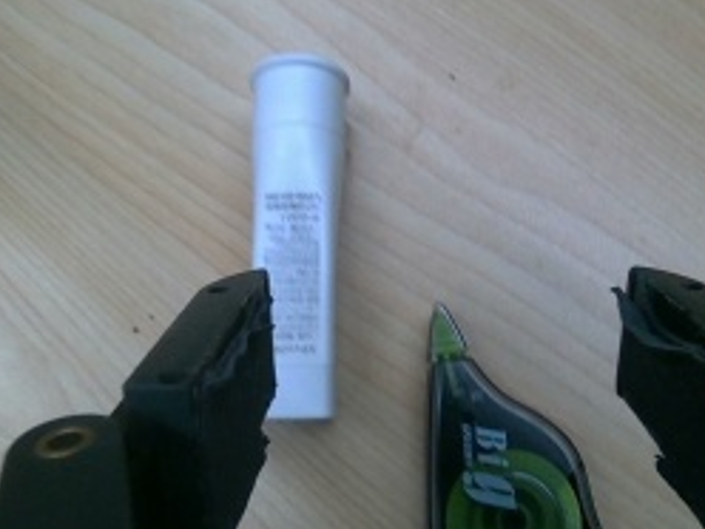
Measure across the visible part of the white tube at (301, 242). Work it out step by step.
Actual span ≈ 8.7 cm
Endpoints: (301, 55), (301, 419)
Span in pixels = 419 - 55 = 364 px
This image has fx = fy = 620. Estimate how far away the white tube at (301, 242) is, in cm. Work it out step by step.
Distance from the camera = focal length × actual span / span in pixels = 620 × 8.7 / 364 = 14.8 cm
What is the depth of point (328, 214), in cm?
14.8
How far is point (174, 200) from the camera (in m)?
0.169
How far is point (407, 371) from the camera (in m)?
0.160
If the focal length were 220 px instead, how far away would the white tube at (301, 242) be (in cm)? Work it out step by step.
Distance from the camera = focal length × actual span / span in pixels = 220 × 8.7 / 364 = 5.3 cm
